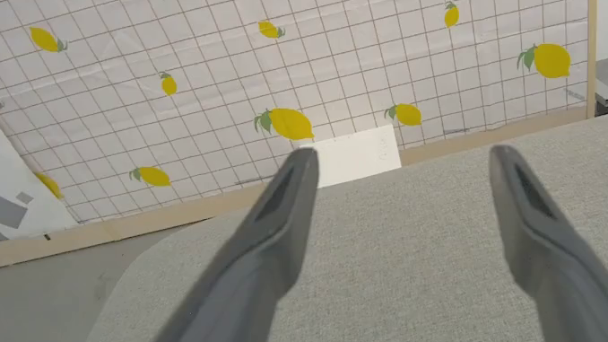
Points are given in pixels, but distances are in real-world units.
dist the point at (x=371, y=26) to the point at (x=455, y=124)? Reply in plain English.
Around 30.2 cm, point to point.

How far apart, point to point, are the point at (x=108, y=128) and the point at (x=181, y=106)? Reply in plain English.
My estimate is 16.5 cm.

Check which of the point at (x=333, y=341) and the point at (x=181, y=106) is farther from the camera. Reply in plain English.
It would be the point at (x=181, y=106).

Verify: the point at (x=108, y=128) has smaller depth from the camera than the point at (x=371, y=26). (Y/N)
N

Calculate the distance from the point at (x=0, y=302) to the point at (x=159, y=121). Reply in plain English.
Around 58.5 cm.

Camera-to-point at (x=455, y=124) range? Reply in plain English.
About 95.8 cm from the camera.

